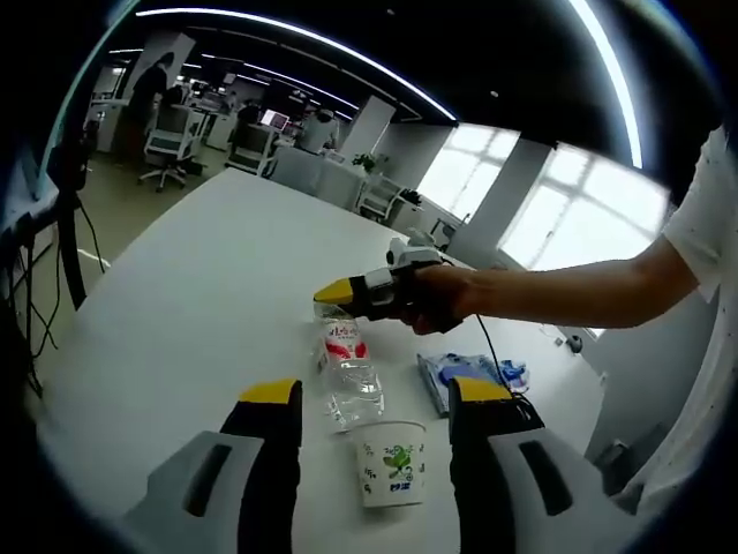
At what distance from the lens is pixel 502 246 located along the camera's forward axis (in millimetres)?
2814

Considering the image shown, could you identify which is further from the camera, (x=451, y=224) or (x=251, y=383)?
(x=451, y=224)

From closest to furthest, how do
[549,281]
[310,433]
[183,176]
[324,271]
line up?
[310,433]
[549,281]
[324,271]
[183,176]

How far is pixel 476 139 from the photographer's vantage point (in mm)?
3583

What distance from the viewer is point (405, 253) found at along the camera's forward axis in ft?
1.114

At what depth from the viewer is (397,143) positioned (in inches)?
230.10

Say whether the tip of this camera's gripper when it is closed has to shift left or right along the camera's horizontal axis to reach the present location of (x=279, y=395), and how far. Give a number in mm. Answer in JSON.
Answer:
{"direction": "left", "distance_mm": 36}

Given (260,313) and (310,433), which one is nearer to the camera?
(310,433)

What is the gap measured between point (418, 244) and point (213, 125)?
5.715m

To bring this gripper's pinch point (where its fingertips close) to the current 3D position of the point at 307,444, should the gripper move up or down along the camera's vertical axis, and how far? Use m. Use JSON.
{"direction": "down", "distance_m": 0.112}

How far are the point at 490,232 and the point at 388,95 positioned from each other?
4060 mm

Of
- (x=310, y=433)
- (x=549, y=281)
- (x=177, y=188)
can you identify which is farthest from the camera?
(x=177, y=188)

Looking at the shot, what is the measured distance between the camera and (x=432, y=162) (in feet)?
14.581

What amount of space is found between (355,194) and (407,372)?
3.237 ft

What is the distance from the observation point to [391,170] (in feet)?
18.679

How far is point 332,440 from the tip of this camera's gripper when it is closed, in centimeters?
14.6

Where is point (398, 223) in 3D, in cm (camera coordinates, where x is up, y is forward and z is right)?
(75.7, 353.9, 33.4)

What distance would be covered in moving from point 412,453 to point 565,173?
3.332 meters

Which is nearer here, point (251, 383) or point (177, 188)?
point (251, 383)

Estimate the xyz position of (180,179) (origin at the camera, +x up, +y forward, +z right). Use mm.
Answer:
(1110, 1987, -2288)

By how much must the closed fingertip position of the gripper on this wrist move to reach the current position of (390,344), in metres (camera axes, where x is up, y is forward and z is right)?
(-0.066, 0.269, 0.027)

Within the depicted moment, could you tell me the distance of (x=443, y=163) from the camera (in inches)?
165.77

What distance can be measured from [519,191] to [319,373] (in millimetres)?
3302

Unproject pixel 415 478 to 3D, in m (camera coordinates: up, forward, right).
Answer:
(-0.169, 0.146, 0.033)

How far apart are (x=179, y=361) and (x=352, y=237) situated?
636 mm

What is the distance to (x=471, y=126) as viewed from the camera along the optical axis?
3.764 meters

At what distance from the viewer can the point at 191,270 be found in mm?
280
